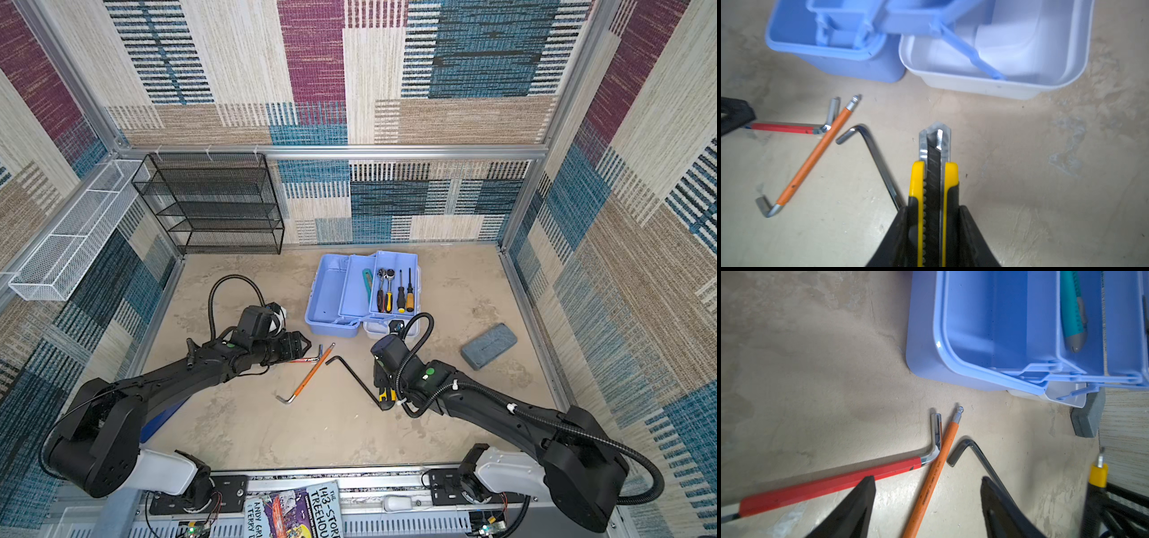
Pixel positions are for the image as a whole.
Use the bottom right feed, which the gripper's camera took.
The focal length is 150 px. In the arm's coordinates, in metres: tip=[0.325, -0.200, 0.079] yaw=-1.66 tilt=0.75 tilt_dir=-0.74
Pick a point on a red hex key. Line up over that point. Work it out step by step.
Red hex key: at (825, 483)
Going straight down, the gripper lands at: (896, 463)
Error right in the image ≈ -0.057 m
Error up in the image ≈ -0.007 m
Image right, in the arm's axes = (cos(yaw), sin(yaw)) = (cos(-1.66), sin(-1.66)) = (-0.089, -0.996)
Image up, in the arm's axes = (-sin(yaw), cos(yaw)) = (0.996, -0.089)
Move = error right × image right + error up × image up = -0.057 × (-0.089, -0.996) + (-0.007) × (0.996, -0.089) = (-0.002, 0.057) m
Goal = tip + move = (0.325, -0.200) + (-0.002, 0.057) = (0.323, -0.143) m
Distance to move = √((-0.002)² + 0.057²) = 0.057 m
Lined up already (within 0.02 m)? 0.057 ≥ 0.02, so no
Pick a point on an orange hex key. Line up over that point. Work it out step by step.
Orange hex key: at (938, 463)
Going straight down, the gripper lands at: (896, 463)
Error right in the image ≈ 0.048 m
Error up in the image ≈ -0.006 m
Image right, in the arm's axes = (cos(yaw), sin(yaw)) = (cos(-1.66), sin(-1.66)) = (-0.089, -0.996)
Image up, in the arm's axes = (-sin(yaw), cos(yaw)) = (0.996, -0.089)
Move = error right × image right + error up × image up = 0.048 × (-0.089, -0.996) + (-0.006) × (0.996, -0.089) = (-0.010, -0.047) m
Goal = tip + move = (0.325, -0.200) + (-0.010, -0.047) = (0.315, -0.247) m
Distance to move = √((-0.010)² + (-0.047)²) = 0.048 m
Lined up already (within 0.02 m)? 0.048 ≥ 0.02, so no
